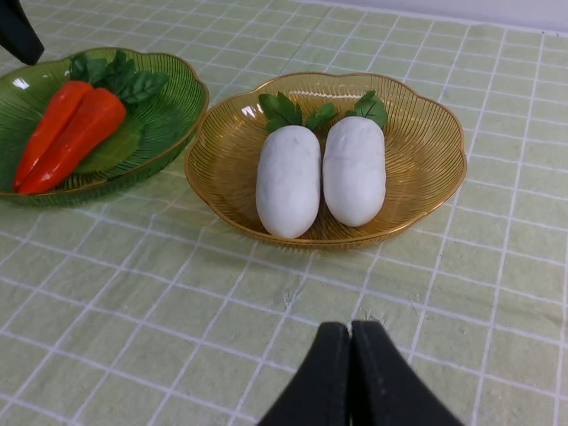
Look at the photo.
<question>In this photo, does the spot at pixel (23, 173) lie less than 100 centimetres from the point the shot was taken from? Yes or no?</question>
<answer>Yes</answer>
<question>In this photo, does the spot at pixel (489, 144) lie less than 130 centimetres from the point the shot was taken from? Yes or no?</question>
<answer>Yes</answer>
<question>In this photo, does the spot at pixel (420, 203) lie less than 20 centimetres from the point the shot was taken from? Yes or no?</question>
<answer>No</answer>
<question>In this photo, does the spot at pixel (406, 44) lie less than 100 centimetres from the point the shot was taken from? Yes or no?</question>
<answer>Yes</answer>
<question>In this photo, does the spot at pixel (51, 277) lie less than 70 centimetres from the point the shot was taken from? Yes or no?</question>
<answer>Yes</answer>
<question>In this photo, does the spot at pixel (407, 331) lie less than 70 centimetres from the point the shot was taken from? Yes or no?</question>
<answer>Yes</answer>
